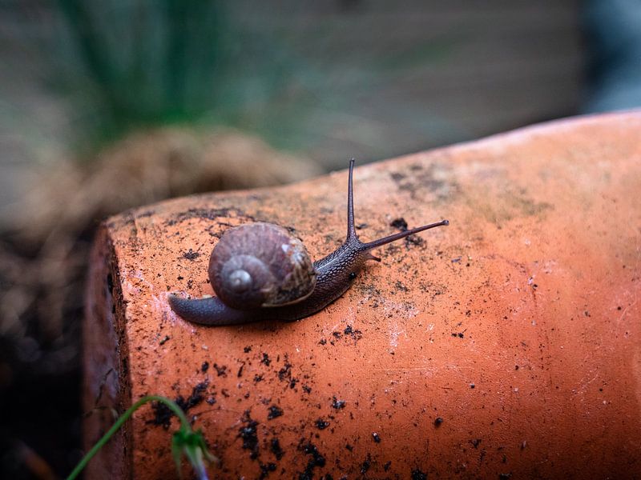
Estimate depth: the brown shell seen at (260, 267). Spell it out.

One hundred sixty-six millimetres

How far off is the surface at (450, 310) from whoever took this picture? Spell it out.

One hundred eighty-one millimetres

I want to know how far the surface at (528, 370) is from the camera. Spell it out.

One hundred seventy-six millimetres

